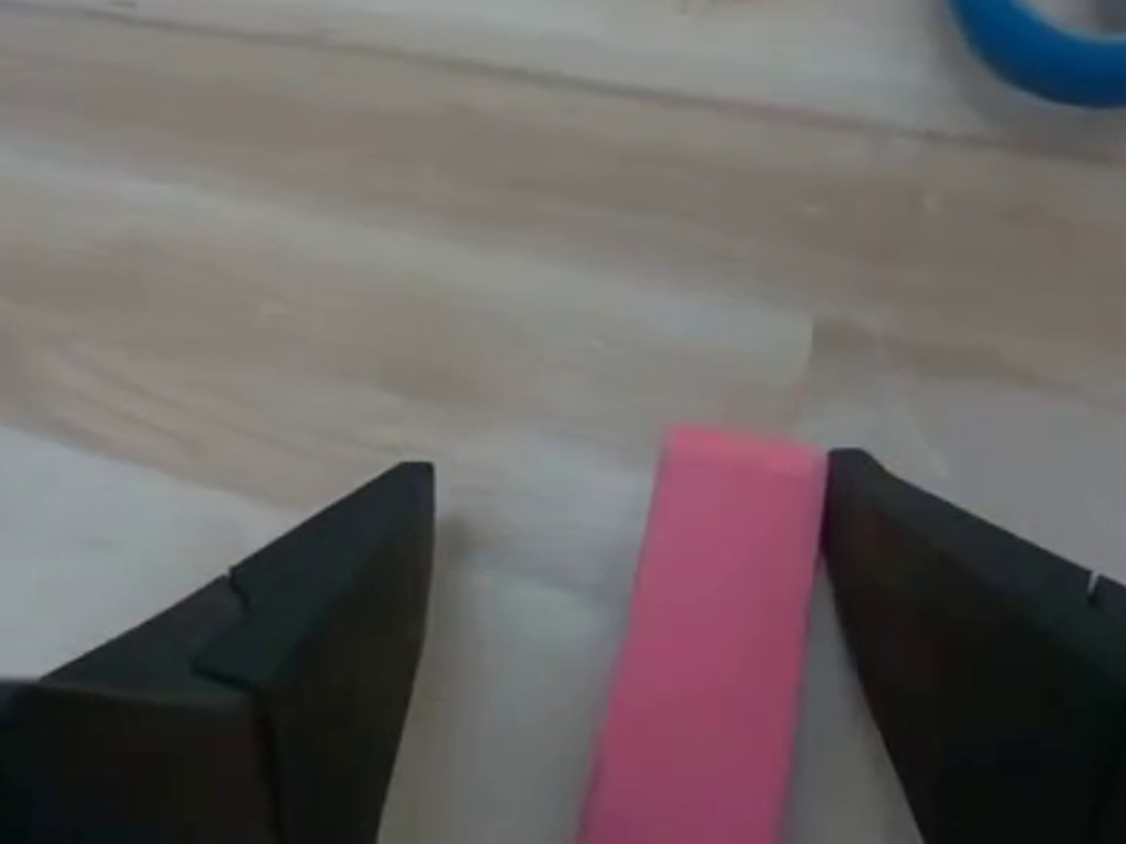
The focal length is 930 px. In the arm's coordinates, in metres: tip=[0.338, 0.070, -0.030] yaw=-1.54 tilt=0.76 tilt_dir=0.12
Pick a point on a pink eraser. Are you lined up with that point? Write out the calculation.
Pink eraser: pixel (705, 631)
Going straight down, the gripper lands at: (630, 493)
Offset right in the image ≈ 0.007 m
Offset up in the image ≈ -0.016 m
Image right, in the arm's axes = (cos(yaw), sin(yaw)) = (cos(-1.54), sin(-1.54)) = (0.031, -1.000)
Image up, in the arm's axes = (-sin(yaw), cos(yaw)) = (1.000, 0.031)
Move = offset right * image right + offset up * image up = 0.007 * (0.031, -1.000) + (-0.016) * (1.000, 0.031) = (-0.016, -0.007) m
Target = tip + move = (0.338, 0.070) + (-0.016, -0.007) = (0.322, 0.063) m
Length of the move = sqrt((-0.016)^2 + (-0.007)^2) = 0.017 m
Lined up (within 0.02 m)? 0.017 < 0.02, so yes
